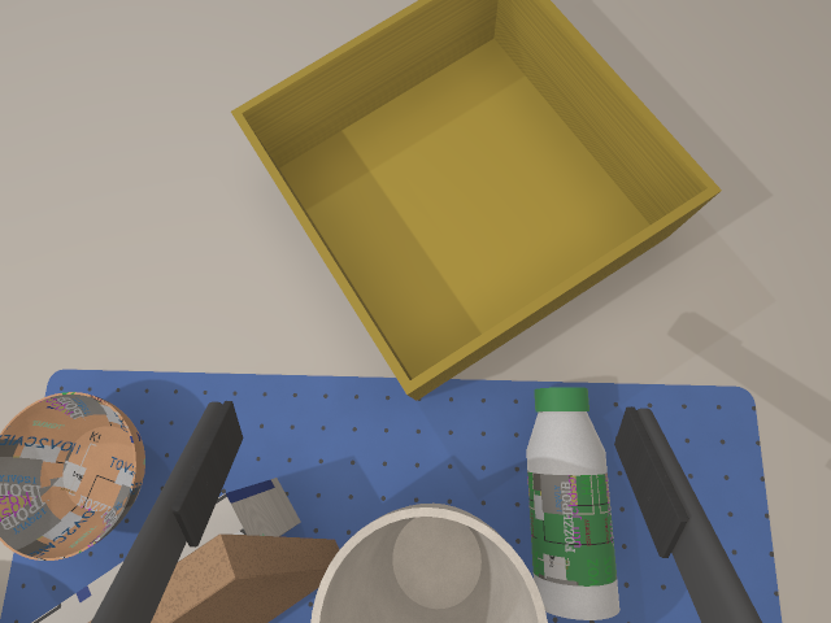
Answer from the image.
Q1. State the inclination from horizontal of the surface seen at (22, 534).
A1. 70°.

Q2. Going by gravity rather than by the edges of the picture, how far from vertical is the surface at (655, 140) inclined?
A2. 1°.

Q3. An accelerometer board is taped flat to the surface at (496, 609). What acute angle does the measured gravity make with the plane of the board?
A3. 10°.

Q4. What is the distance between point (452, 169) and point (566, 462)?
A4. 20.5 centimeters.

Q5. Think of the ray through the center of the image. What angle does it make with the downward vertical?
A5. 14°.

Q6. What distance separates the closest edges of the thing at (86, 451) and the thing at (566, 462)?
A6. 21.9 centimeters.

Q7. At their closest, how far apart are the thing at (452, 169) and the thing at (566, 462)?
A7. 3.3 centimeters.

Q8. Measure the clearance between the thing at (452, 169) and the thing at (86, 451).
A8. 14.4 centimeters.

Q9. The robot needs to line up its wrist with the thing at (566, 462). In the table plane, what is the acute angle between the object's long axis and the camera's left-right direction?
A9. 90°.

